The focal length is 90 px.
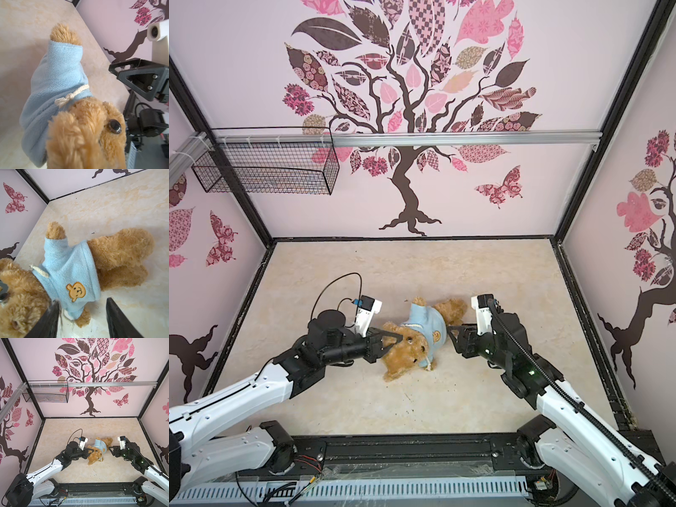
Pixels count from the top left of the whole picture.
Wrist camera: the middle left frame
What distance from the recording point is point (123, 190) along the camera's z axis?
0.386m

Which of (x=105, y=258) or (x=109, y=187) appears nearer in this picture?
(x=105, y=258)

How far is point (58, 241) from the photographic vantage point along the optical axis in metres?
0.158

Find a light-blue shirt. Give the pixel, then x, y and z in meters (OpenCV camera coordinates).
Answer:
(68,268), at (-0.027, 0.022, 0.154)

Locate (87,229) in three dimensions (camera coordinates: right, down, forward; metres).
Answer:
(0.011, -0.095, 0.394)

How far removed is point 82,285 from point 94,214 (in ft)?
1.099

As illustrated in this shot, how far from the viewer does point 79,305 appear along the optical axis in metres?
0.170

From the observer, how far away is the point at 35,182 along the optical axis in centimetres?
68.4

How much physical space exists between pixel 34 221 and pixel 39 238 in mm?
274

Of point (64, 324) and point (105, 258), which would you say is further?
point (64, 324)

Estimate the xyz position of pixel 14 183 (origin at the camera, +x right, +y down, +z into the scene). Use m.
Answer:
(-0.478, -0.449, 0.613)

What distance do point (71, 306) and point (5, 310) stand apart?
0.095 m

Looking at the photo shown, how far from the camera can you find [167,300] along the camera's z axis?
19.6 centimetres

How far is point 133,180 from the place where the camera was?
0.381 meters

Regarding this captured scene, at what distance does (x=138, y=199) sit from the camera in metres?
0.330

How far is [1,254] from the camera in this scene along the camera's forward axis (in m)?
0.614

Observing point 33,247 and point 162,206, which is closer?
point 162,206

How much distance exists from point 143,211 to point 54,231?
293mm
